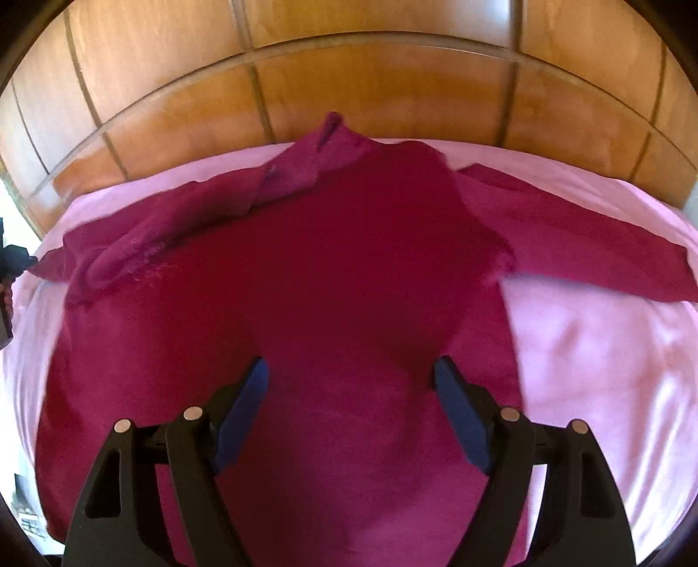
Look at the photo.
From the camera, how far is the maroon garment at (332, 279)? 15.6 cm.
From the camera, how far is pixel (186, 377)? 13.0 cm.
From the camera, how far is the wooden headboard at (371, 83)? 31.2 cm.
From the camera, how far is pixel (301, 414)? 11.8 cm.
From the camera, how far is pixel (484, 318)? 13.6 cm.
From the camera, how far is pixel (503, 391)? 11.4 cm.
